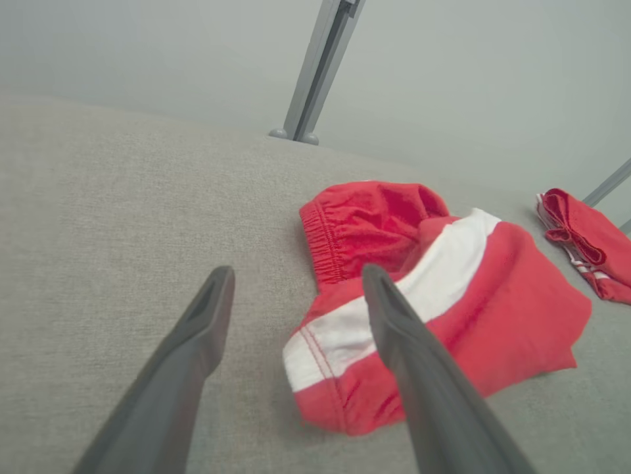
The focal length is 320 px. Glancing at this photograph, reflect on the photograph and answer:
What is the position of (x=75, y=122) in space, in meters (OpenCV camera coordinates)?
(-0.216, -0.103, 0.277)

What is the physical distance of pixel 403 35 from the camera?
0.616m

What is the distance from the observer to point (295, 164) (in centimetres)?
35.1

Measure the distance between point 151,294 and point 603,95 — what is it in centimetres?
110.0

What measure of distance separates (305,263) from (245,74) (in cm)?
50.2

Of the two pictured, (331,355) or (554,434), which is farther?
(554,434)

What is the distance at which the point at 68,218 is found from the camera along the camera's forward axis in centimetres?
19.9

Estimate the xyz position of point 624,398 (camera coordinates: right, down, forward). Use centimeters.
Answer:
(26.7, 13.9, 27.8)

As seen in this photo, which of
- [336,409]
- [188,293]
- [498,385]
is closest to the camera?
[336,409]

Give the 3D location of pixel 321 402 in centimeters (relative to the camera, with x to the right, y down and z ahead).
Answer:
(0.2, 6.6, 13.0)

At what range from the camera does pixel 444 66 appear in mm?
678

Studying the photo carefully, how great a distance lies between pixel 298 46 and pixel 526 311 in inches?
22.88

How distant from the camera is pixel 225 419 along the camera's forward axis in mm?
156

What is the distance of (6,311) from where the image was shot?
0.151 m

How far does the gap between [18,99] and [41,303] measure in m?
0.240

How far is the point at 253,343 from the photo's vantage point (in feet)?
0.609

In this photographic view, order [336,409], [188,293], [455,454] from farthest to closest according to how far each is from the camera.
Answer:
[188,293] > [336,409] > [455,454]

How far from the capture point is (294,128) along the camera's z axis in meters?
0.713

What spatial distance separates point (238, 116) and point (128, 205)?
49.3 cm

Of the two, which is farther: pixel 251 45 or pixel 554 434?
pixel 251 45

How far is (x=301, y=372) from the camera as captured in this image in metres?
0.132

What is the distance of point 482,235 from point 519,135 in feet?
2.681
